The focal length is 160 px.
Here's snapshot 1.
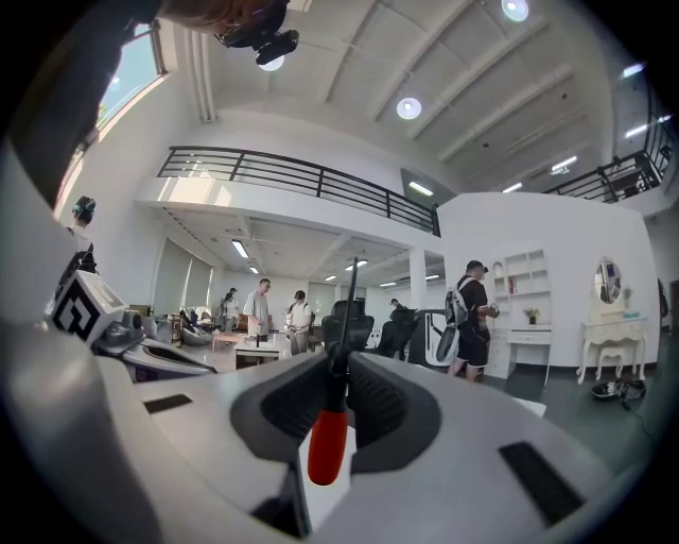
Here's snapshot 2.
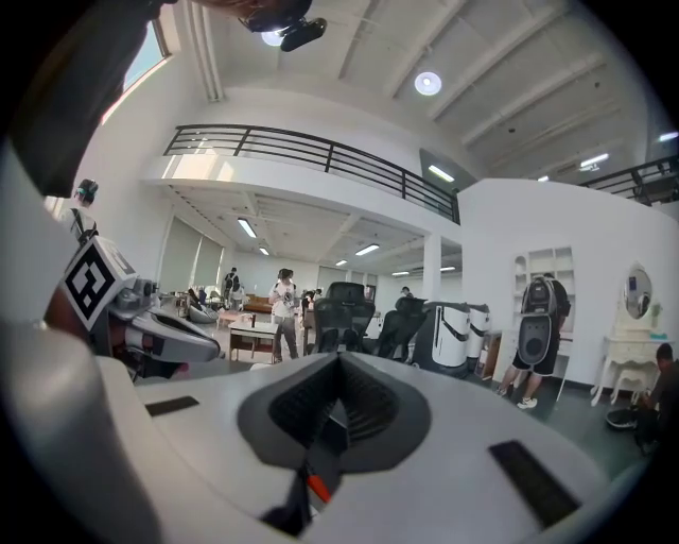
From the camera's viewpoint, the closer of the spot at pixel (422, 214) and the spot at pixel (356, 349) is the spot at pixel (356, 349).
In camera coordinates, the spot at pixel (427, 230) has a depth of 9 ft.
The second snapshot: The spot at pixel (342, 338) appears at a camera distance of 4 ft.
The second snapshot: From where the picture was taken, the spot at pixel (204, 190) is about 7 ft away.
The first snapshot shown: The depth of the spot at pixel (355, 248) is 12 ft.
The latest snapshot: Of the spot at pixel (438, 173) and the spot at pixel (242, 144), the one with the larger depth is the spot at pixel (438, 173).
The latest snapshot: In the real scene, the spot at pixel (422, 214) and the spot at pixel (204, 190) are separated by 13 ft, point to point.
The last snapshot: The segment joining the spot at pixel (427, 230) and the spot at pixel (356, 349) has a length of 8 ft.
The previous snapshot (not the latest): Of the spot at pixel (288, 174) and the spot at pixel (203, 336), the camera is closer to the spot at pixel (288, 174).
